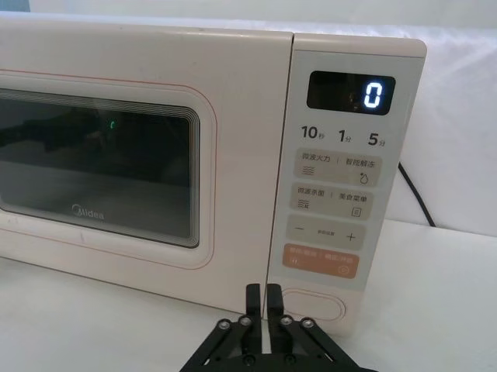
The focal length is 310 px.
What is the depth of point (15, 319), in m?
0.283
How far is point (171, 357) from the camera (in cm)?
25.9
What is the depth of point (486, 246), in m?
0.464
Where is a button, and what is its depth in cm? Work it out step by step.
Location: (344, 235)
Edges: (286, 226), (362, 238)
Size in pixels = √((362 - 286)² + (238 - 226)²) = 77 px
Physical size ≈ 5.8 cm
Distance = focal length · physical size / size in pixels = 310 · 5.8 / 77 = 23.4 cm
